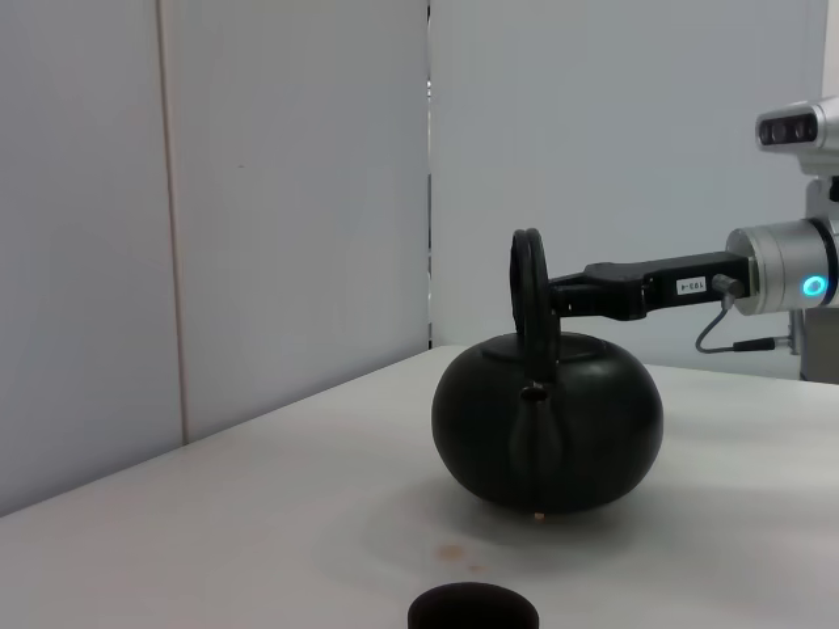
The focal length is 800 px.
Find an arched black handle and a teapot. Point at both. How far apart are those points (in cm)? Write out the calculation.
Arched black handle: at (538, 326), depth ≈ 42.0 cm
Teapot: at (548, 422), depth ≈ 41.9 cm
Difference across the image ≈ 5.0 cm
Depth difference = 42.0 - 41.9 = 0.1 cm
Distance = √(difference across the image² + depth difference²) = √(5.0² + 0.1²) = 5.0 cm
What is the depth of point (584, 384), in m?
0.42
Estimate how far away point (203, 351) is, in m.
0.62
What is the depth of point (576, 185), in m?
0.84
